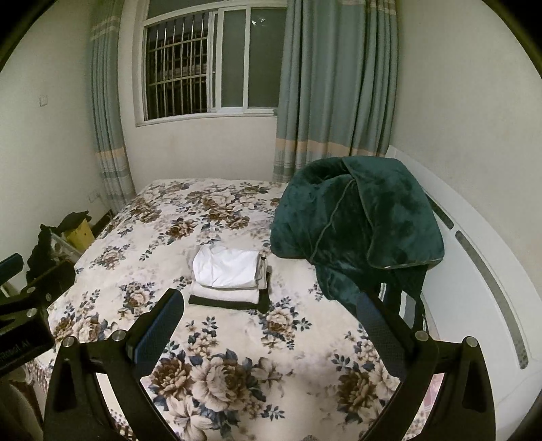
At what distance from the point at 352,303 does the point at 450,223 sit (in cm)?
60.3

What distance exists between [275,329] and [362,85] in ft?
5.21

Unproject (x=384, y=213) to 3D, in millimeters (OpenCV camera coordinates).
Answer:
(474, -64, 785)

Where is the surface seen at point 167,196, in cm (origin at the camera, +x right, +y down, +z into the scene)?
(-71.3, -21.7, 130.0)

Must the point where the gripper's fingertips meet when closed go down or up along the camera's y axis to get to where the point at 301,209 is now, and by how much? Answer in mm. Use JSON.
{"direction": "up", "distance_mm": 122}

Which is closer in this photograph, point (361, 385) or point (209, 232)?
point (361, 385)

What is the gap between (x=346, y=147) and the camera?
4.708 ft

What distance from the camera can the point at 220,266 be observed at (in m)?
0.70

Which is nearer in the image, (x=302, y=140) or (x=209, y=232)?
(x=209, y=232)

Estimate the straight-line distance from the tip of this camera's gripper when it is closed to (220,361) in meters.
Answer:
0.59

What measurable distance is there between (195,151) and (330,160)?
1.15 m

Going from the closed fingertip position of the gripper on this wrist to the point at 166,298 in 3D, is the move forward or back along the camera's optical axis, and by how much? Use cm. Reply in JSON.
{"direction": "back", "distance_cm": 3.4}

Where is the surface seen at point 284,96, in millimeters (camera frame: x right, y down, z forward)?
(87, -916, 1242)

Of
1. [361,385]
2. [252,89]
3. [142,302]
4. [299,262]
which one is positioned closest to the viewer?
[361,385]

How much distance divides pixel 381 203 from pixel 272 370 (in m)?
0.77

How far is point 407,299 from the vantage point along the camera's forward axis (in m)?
0.68

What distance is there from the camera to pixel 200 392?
447mm

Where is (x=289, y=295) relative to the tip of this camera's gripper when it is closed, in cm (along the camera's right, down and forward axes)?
(7.0, 22.3, 64.9)

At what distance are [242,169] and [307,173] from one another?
76.3 centimetres

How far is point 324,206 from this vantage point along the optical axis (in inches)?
36.11

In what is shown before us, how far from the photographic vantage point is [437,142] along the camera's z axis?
0.79 metres

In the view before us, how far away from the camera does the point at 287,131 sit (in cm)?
139.1

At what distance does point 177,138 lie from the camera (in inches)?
61.37

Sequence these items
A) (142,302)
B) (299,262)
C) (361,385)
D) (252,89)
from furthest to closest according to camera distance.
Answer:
(252,89), (299,262), (142,302), (361,385)

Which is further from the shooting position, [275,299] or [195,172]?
[195,172]

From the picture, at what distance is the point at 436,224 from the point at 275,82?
4.765 ft

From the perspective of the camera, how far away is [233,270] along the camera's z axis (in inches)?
27.20
